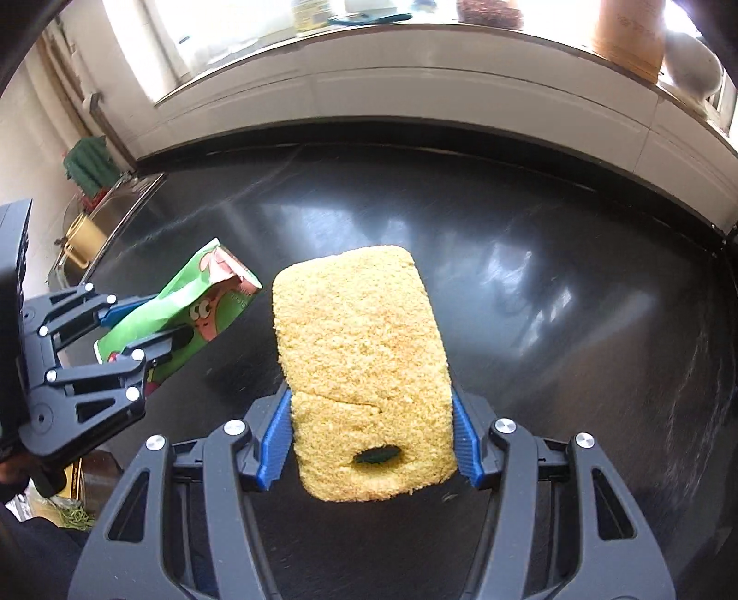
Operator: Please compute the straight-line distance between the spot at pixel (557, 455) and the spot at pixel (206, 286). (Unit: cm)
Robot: They're about 19.0 centimetres apart.
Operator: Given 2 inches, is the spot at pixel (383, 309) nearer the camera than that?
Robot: no
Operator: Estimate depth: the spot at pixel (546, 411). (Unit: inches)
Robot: 6.5 inches from the camera.
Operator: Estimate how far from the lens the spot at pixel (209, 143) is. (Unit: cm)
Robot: 44.8 centimetres.
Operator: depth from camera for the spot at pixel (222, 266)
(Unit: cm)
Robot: Roughly 16.3 centimetres from the viewpoint.
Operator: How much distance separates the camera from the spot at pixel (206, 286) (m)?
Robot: Close to 0.154 metres.
